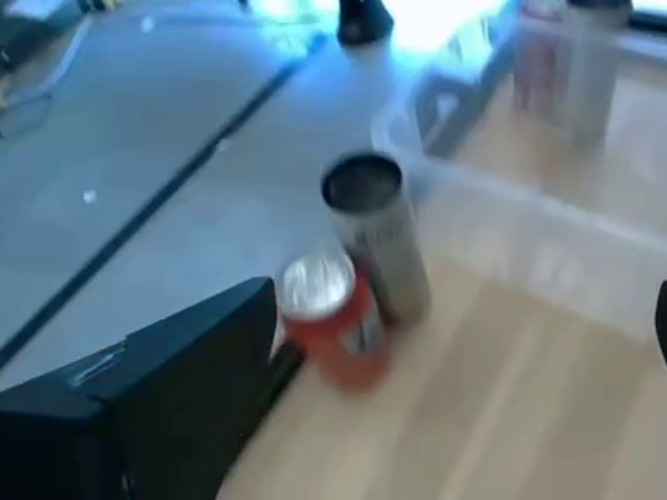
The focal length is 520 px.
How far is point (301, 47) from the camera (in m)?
2.293
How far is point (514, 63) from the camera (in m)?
0.517
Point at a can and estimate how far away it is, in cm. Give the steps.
Location: (362, 183)
Endpoints: (348, 251), (414, 225)
Size in pixels = √((414 − 348)² + (251 − 225)²) = 71 px
Actual size ≈ 4.8 cm
Distance = focal length × actual size / size in pixels = 520 × 4.8 / 71 = 35.2 cm
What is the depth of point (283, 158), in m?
1.870
